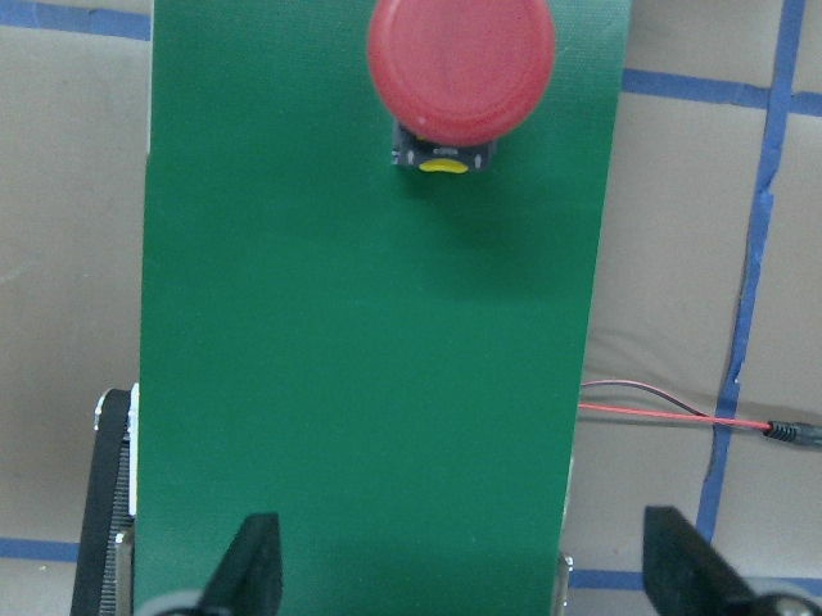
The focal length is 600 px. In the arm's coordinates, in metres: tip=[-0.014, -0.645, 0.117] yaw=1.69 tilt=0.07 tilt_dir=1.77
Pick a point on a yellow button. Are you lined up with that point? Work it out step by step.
Yellow button: pixel (446, 166)
Spot straight below the gripper: (437, 457)
Error right in the picture ≈ 0.003 m
Error up in the picture ≈ 0.097 m
Picture right, in the arm's axes = (cos(yaw), sin(yaw)) = (cos(1.69), sin(1.69)) = (-0.119, 0.993)
Picture up, in the arm's axes = (-sin(yaw), cos(yaw)) = (-0.993, -0.119)
Move = error right × picture right + error up × picture up = 0.003 × (-0.119, 0.993) + 0.097 × (-0.993, -0.119) = (-0.097, -0.009) m
New position = tip + move = (-0.014, -0.645) + (-0.097, -0.009) = (-0.111, -0.654) m
Distance to move = √((-0.097)² + (-0.009)²) = 0.097 m
Lined up (within 0.02 m)? 0.097 ≥ 0.02, so no
